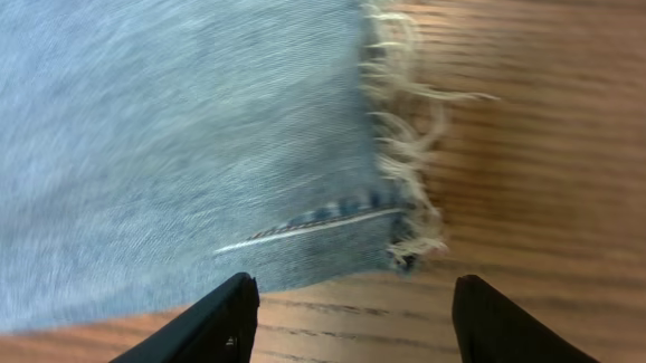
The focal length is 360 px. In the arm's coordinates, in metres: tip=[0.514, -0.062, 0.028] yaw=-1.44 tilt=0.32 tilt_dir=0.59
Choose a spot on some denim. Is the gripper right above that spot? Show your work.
Denim: at (190, 174)
Spot straight below the gripper: (367, 248)
Offset right in the picture ≈ -0.067 m
Offset up in the picture ≈ 0.023 m
Picture right, in the arm's axes = (cos(yaw), sin(yaw)) = (cos(-1.44), sin(-1.44)) = (0.130, -0.991)
Picture up, in the arm's axes = (-sin(yaw), cos(yaw)) = (0.991, 0.130)
Move = offset right × picture right + offset up × picture up = -0.067 × (0.130, -0.991) + 0.023 × (0.991, 0.130) = (0.014, 0.069) m
New position = tip + move = (0.514, -0.062) + (0.014, 0.069) = (0.528, 0.007) m
Length of the move = √(0.014² + 0.069²) = 0.070 m
Lined up (within 0.02 m)? 0.070 ≥ 0.02, so no
